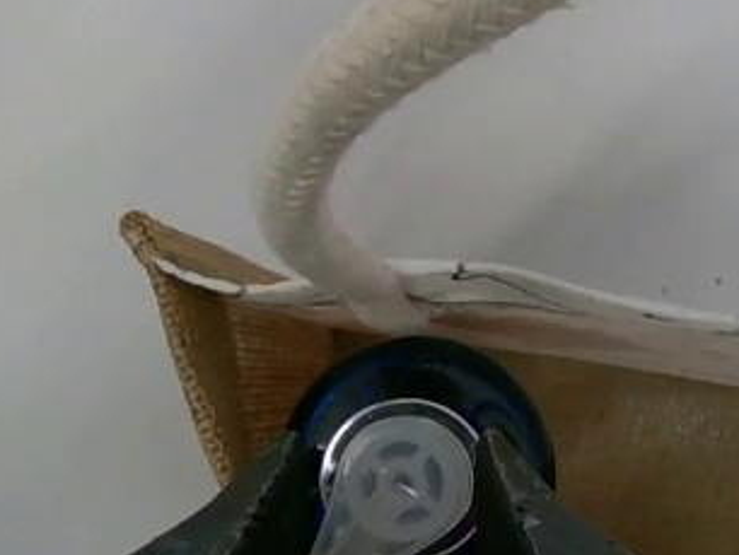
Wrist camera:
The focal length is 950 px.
The spot at (467, 382) and the dark-capped bottle @ (416, 483): distance? Give it in millimeters. Answer: About 30 mm, straight-line.
The spot at (105, 237) and the spot at (194, 129): distance? Give it in millimeters. Answer: About 52 mm, straight-line.
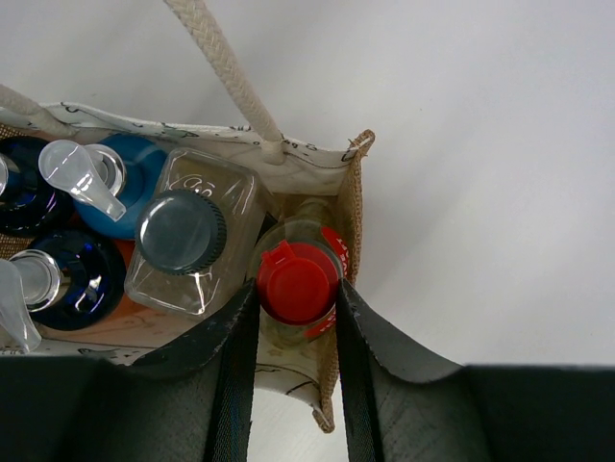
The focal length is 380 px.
The red-capped bottle @ (298, 279) and the grey-capped bottle @ (183, 231): distance? Give it in millimeters. Answer: About 52 mm, straight-line.
The spot at (481, 204) and the spot at (17, 334): distance? Give it in millimeters. Answer: About 329 mm, straight-line.
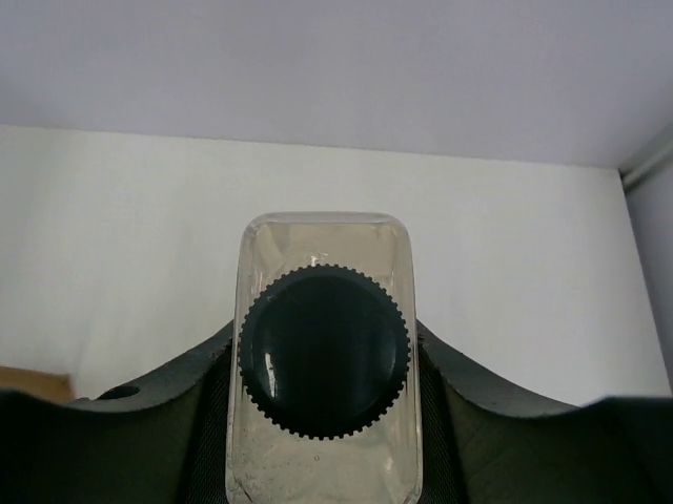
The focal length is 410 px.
The spot at (647, 295) and the spot at (54, 218): distance? Give it in millimeters. Answer: About 826 mm, straight-line.
The spot at (242, 468) and the spot at (163, 125): distance? Give it in millimeters. Answer: About 605 mm, straight-line.
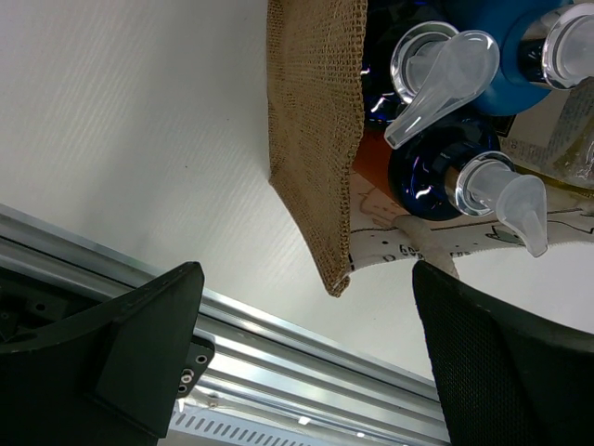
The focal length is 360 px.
The spot at (233, 275) and the bag @ (316, 139): distance? Give it in millimeters. Answer: About 185 mm, straight-line.
The spot at (197, 121) and the spot at (14, 72): distance? Give it in millimeters. Answer: About 114 mm, straight-line.
